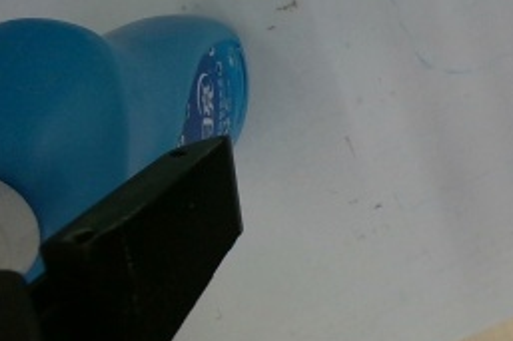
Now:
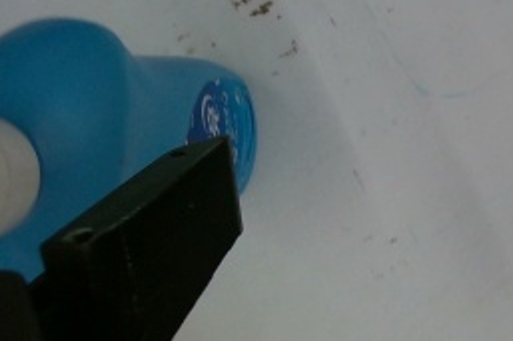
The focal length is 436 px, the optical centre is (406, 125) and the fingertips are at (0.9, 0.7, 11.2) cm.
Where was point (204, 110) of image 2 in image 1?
[200, 92]
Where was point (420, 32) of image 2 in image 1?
[431, 0]
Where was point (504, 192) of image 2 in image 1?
[491, 171]
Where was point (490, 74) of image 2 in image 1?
[497, 54]
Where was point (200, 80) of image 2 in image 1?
[195, 56]
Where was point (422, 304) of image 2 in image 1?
[399, 263]
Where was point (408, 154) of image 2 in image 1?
[402, 126]
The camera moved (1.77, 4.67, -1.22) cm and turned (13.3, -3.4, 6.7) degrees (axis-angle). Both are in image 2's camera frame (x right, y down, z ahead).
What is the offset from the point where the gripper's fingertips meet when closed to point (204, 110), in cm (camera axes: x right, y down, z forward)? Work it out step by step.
In image 1: (200, 92)
Lens distortion: small
With the camera's turn undone = (200, 92) rotated by (-13.3, 3.4, -6.7) degrees = (231, 216)
Shift in y = 216 - 110 = 106 px
Pixels from centre = 216 - 125 = 91 px
Depth = (focal length * move down - pixels from centre * move ahead) / shift = (436 * 4.67 - 91 * (-1.22)) / 106 = (2036.12 - (-111.02)) / 106 = 2147.14 / 106 = 20.3 cm
Right of the camera = (x - centre x) * depth / focal length = (204 - 406) * 20.3 / 436 = -9.4 cm
Down from the camera = (y - centre y) * depth / focal length = (110 - 125) * 20.3 / 436 = -0.7 cm
From the fingertips = (right, down, depth) - fingertips = (-9.4, -0.7, 20.3) - (0.9, 0.7, 11.2) = (-10.3, -1.4, 9.1) cm
Between the fingers? no
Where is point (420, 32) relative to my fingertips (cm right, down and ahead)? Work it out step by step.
In image 1: (431, 0)
Lens distortion: small
With the camera's turn undone = (431, 0) rotated by (-13.3, 3.4, -6.7) degrees = (447, 101)
Shift in y = 101 - 32 = 69 px
Pixels from centre = 101 - 125 = -24 px
Depth = (focal length * move down - pixels from centre * move ahead) / shift = (436 * 4.67 - (-24) * (-1.22)) / 69 = (2036.12 - 29.28) / 69 = 2006.84 / 69 = 29.1 cm
Right of the camera = (x - centre x) * depth / focal length = (420 - 406) * 29.1 / 436 = 0.9 cm
Down from the camera = (y - centre y) * depth / focal length = (32 - 125) * 29.1 / 436 = -6.2 cm
From the fingertips = (right, down, depth) - fingertips = (0.9, -6.2, 29.1) - (0.9, 0.7, 11.2) = (0.0, -6.9, 17.9) cm
Between the fingers? no
